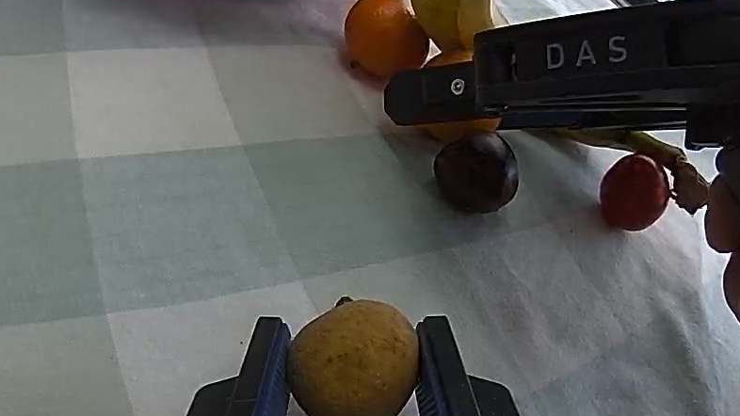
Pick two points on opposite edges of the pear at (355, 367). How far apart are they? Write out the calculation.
Physical span ≈ 2.8 cm
Opposite edges: (301, 408), (412, 325)
Span in the image = √((412 - 301)² + (408 - 325)²) = 139 px
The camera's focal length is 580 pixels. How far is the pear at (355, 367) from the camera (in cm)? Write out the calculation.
Depth = focal length · physical span / span in the image = 580 · 2.8 / 139 = 11.7 cm
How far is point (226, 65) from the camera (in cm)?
21.4
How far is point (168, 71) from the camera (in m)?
0.201
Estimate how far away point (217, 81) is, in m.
0.206
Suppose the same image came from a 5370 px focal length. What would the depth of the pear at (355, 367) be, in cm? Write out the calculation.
Depth = focal length · physical span / span in the image = 5370 · 2.8 / 139 = 108.2 cm
